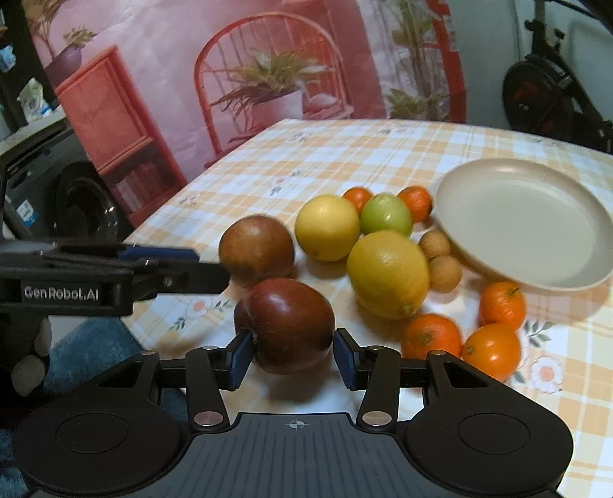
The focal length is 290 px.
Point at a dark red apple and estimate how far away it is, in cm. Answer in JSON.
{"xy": [290, 318], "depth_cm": 13.0}
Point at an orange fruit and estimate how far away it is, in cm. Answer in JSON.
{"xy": [492, 348], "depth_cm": 12.1}
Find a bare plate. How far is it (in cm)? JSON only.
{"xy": [526, 222], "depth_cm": 20.0}
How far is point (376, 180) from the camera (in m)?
0.330
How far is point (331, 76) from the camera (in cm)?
66.5
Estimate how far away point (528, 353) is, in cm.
13.4
